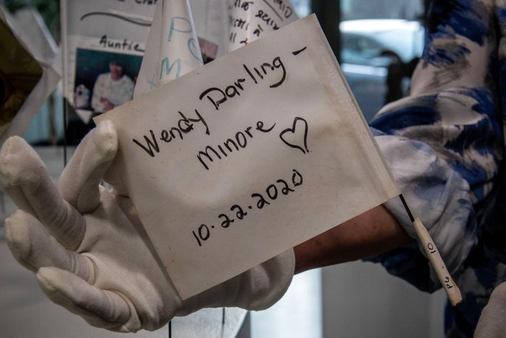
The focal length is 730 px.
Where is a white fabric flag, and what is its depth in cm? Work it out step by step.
Pixel: (247, 157)
Edge pixels: (142, 218), (352, 97)
Apparent span = sqrt((352 - 142)^2 + (218 - 97)^2) = 242 px
True span ≈ 18.3 cm
Depth = focal length * true span / apparent span = 730 * 18.3 / 242 = 55.2 cm
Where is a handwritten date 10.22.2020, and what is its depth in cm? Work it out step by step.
Pixel: (259, 204)
Edge pixels: (195, 237), (301, 176)
Apparent span = sqrt((301 - 195)^2 + (237 - 176)^2) = 122 px
True span ≈ 9.3 cm
Depth = focal length * true span / apparent span = 730 * 9.3 / 122 = 55.6 cm
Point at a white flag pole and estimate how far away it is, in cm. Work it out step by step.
Pixel: (435, 258)
Edge pixels: (401, 194), (458, 302)
Apparent span = sqrt((458 - 401)^2 + (302 - 194)^2) = 122 px
True span ≈ 9.2 cm
Depth = focal length * true span / apparent span = 730 * 9.2 / 122 = 55.0 cm
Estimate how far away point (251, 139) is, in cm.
54.9
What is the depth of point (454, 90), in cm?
80.0
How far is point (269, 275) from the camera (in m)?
0.63
